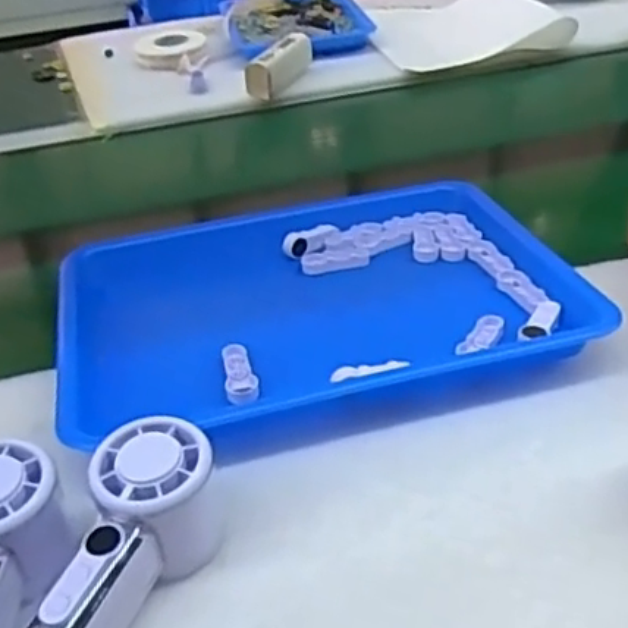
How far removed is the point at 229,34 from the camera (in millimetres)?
1034

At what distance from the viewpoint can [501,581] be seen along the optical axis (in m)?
0.410

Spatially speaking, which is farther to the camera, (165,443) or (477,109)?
(477,109)

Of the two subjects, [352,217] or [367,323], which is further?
[352,217]

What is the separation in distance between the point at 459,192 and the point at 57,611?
1.469ft

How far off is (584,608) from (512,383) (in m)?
0.151

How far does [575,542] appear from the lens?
1.396 ft

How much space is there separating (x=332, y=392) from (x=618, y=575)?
17.0 centimetres

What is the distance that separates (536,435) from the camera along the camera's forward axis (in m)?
0.486

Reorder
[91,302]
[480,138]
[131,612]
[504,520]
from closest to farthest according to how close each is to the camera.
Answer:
[131,612]
[504,520]
[91,302]
[480,138]

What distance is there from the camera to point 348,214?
681 mm

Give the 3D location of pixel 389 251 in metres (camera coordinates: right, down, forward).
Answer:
(0.058, -0.048, 0.647)

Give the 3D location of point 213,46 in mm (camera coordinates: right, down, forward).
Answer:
(-123, -328, 1018)

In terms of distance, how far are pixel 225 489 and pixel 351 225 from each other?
0.288 metres

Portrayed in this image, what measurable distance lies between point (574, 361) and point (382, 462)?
0.468 ft

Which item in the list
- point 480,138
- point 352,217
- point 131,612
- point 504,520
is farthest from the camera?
point 480,138

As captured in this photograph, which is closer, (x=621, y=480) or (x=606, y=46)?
(x=621, y=480)

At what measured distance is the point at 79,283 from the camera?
0.598 m

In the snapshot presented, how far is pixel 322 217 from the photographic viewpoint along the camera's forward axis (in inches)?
26.68

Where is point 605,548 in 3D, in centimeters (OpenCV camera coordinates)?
(14.0, 11.2, 41.9)

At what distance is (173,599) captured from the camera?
40.6 cm

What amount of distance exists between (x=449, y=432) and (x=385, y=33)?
0.662m

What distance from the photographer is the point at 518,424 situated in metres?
0.494
